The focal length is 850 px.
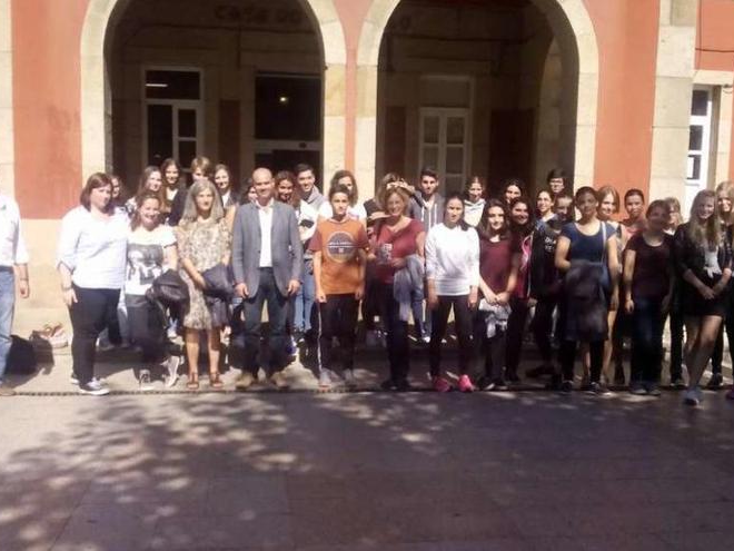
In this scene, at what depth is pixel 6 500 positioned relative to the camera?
459 centimetres

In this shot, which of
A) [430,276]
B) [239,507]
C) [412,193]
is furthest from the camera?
[412,193]

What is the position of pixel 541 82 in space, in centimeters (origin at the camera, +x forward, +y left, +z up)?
(1386, -284, 314)

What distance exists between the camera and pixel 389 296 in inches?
280

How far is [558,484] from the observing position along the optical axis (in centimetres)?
502

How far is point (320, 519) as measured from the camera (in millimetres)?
4430

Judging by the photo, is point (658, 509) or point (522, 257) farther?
point (522, 257)

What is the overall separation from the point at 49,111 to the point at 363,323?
4.28 metres

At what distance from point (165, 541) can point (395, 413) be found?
2.63m

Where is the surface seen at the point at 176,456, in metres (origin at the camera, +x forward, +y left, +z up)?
(5.34, 1.20, -1.14)

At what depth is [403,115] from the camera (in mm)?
14453

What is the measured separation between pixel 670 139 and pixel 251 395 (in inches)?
257

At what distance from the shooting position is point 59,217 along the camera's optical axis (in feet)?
31.5

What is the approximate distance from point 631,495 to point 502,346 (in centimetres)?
259

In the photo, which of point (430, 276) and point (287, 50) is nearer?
point (430, 276)

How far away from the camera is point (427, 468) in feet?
17.2

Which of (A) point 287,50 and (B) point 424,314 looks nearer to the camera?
(B) point 424,314

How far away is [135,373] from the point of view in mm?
7441

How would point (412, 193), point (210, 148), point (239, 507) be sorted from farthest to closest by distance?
1. point (210, 148)
2. point (412, 193)
3. point (239, 507)

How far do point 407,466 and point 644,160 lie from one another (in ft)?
22.1

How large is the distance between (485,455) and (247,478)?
1.56 m

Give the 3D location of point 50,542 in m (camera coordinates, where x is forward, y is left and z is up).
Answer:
(4.09, 1.52, -1.28)

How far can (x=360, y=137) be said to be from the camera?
32.6 feet
